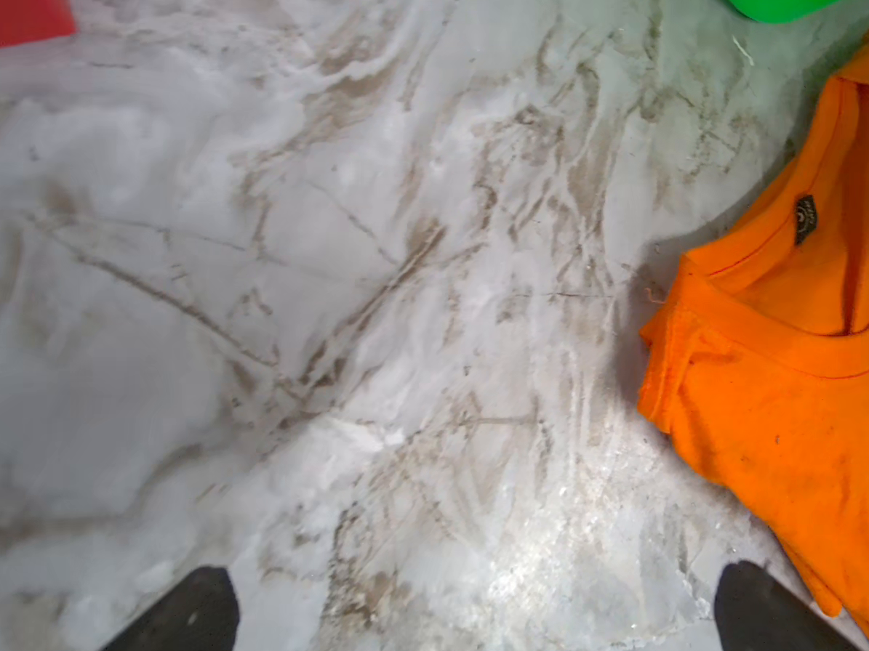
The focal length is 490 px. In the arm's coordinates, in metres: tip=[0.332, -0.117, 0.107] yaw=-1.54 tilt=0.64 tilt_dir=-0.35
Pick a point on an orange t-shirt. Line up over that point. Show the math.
Orange t-shirt: pixel (830, 391)
Where the gripper would land: (415, 482)
Error right in the image ≈ 0.195 m
Error up in the image ≈ 0.029 m
Image right, in the arm's axes = (cos(yaw), sin(yaw)) = (cos(-1.54), sin(-1.54)) = (0.031, -1.000)
Image up, in the arm's axes = (-sin(yaw), cos(yaw)) = (1.000, 0.031)
Move = error right × image right + error up × image up = 0.195 × (0.031, -1.000) + 0.029 × (1.000, 0.031) = (0.035, -0.194) m
Target = tip + move = (0.332, -0.117) + (0.035, -0.194) = (0.367, -0.311) m
Distance to move = √(0.035² + (-0.194)²) = 0.197 m
Lined up to begin with (within 0.02 m)? 0.197 ≥ 0.02, so no
